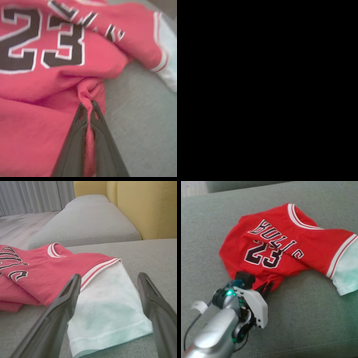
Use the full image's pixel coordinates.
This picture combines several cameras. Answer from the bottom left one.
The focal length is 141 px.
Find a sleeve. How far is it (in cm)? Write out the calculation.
Location: (107, 312)
Edge pixels: (87, 272), (114, 345)
Size in pixels = √((114 - 87)² + (345 - 272)²) = 78 px
Real size ≈ 11.4 cm
Depth = focal length × real size / size in pixels = 141 × 11.4 / 78 = 20.6 cm
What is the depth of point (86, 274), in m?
0.232
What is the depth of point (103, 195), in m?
2.545
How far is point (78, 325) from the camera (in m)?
0.183
